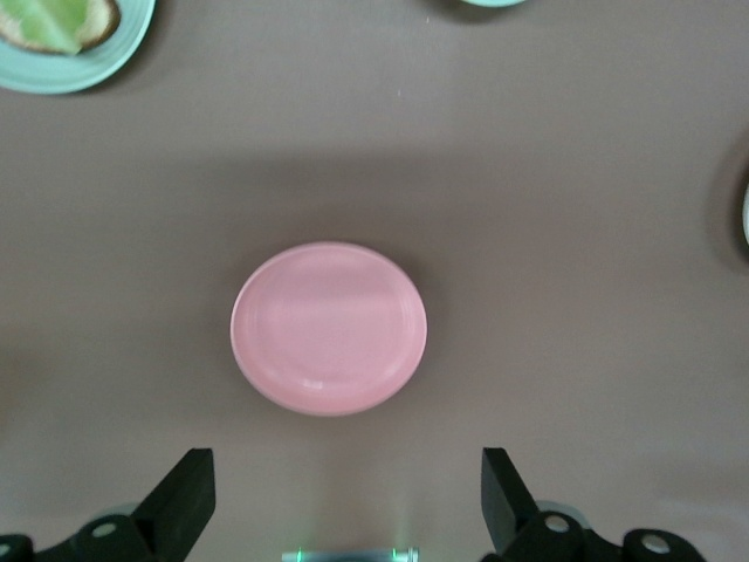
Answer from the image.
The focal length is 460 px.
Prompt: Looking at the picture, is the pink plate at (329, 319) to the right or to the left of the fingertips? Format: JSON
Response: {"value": "left"}

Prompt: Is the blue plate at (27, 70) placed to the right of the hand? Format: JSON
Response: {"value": false}

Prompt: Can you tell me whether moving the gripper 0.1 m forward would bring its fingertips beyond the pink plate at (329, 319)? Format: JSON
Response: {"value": false}

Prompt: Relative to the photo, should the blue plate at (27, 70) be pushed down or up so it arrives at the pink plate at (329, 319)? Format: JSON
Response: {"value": "down"}

